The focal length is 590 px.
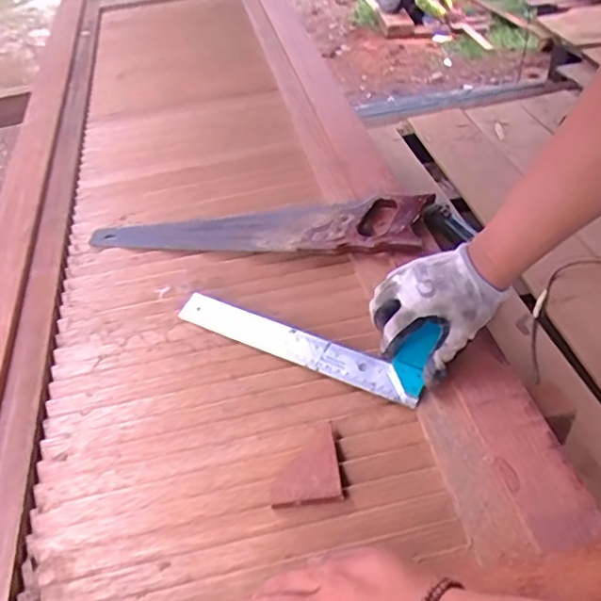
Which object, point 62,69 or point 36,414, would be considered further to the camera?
point 62,69

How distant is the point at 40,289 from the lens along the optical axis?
0.707m

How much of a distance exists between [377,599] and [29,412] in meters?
0.410

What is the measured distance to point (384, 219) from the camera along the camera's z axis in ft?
2.558

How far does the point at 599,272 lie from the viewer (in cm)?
139.0

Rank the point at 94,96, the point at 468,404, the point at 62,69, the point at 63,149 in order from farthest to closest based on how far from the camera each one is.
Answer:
1. the point at 62,69
2. the point at 94,96
3. the point at 63,149
4. the point at 468,404

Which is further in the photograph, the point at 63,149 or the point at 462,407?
the point at 63,149

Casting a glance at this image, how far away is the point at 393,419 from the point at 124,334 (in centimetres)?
33.1

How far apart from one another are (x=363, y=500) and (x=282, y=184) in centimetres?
51.5

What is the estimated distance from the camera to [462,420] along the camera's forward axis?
0.558 m

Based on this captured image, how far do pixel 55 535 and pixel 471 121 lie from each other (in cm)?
179.5

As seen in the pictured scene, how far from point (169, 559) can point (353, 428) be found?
207 millimetres

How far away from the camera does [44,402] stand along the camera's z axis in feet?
2.051

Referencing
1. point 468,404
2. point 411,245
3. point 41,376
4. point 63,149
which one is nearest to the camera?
point 468,404

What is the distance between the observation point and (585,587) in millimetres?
427

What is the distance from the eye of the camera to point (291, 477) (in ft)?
1.760

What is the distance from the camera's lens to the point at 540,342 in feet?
4.107

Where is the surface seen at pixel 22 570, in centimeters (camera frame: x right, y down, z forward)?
(-23.7, 23.0, 49.8)

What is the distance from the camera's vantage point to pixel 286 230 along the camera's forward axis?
2.597 feet

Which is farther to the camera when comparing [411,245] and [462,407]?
[411,245]

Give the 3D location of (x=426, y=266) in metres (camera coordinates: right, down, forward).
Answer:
(0.125, -0.034, 0.582)

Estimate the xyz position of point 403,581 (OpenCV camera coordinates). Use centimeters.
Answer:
(7.0, 19.1, 39.8)

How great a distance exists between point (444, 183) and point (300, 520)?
4.735 ft
